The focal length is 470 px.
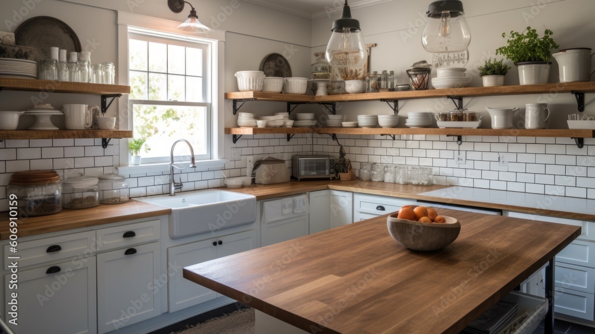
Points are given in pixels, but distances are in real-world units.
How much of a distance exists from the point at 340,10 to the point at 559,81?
2480 mm

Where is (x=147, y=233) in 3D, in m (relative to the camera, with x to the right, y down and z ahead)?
(-1.09, 0.48, 3.39)

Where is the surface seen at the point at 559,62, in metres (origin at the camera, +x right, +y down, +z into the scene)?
(2.04, -0.81, 3.64)

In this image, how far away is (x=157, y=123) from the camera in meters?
4.23

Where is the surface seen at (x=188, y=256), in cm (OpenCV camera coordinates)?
(-86, 71, 368)

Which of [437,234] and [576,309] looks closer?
[437,234]

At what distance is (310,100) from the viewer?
17.0 feet

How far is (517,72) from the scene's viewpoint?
410 cm

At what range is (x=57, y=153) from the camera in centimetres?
351

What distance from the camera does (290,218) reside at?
4543mm

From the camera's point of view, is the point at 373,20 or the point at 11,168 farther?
the point at 373,20

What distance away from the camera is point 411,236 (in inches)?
87.1

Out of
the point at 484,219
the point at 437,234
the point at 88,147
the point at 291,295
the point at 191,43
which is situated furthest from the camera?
the point at 191,43

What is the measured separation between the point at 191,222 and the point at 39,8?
75.3 inches

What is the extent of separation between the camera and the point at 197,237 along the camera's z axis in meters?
3.73

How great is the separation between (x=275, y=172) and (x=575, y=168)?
9.08 ft

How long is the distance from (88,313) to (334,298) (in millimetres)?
2146

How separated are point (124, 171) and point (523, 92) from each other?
11.1 ft

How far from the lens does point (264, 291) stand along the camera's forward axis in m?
1.74

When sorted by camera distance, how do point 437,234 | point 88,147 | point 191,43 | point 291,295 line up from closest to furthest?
point 291,295 → point 437,234 → point 88,147 → point 191,43

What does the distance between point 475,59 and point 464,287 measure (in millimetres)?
3120

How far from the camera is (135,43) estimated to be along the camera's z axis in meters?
4.02

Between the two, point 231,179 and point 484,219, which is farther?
point 231,179
